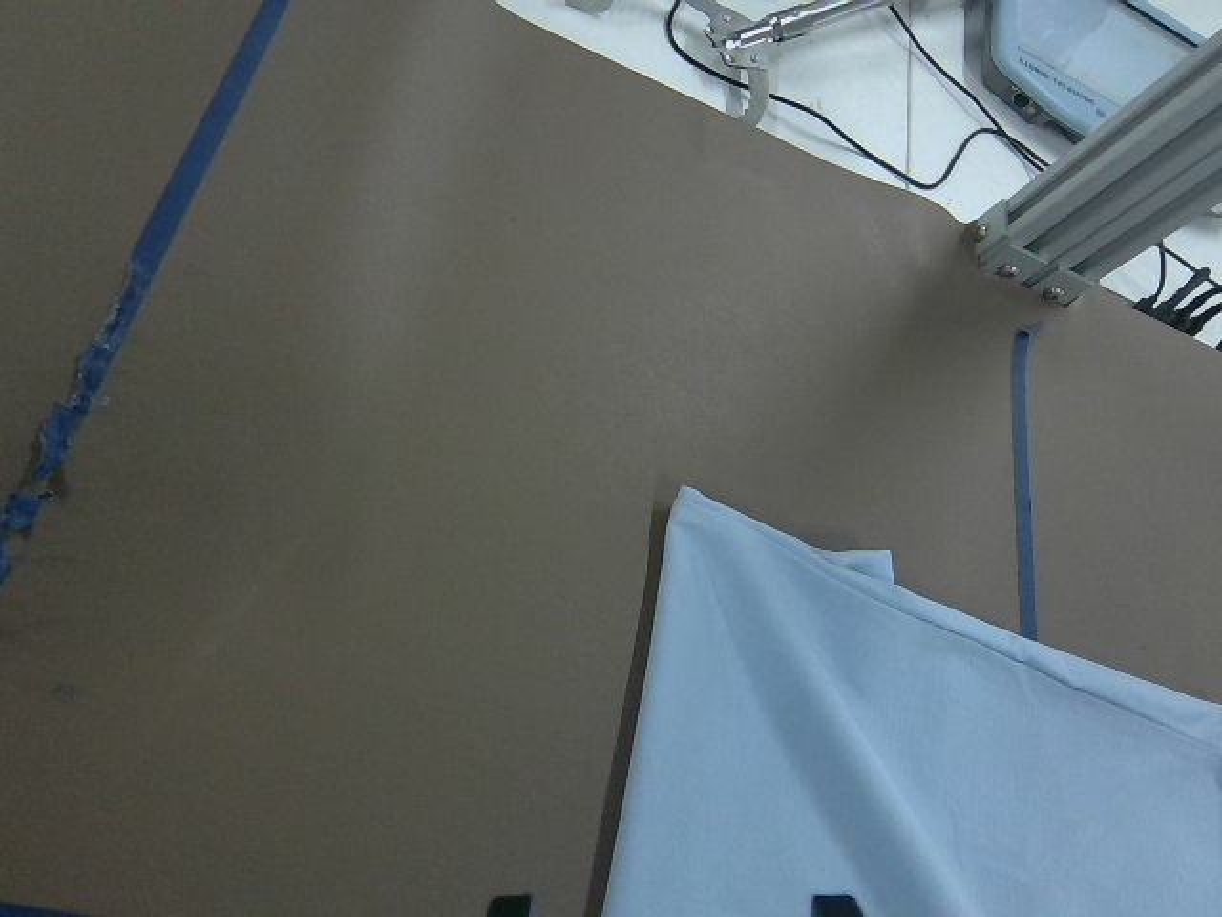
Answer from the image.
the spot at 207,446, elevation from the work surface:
0 cm
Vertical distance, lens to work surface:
30 cm
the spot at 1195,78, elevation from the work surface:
14 cm
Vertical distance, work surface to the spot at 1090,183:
8 cm
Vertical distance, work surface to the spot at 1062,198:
6 cm
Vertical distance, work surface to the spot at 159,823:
0 cm
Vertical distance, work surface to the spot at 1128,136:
10 cm
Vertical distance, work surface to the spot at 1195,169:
11 cm
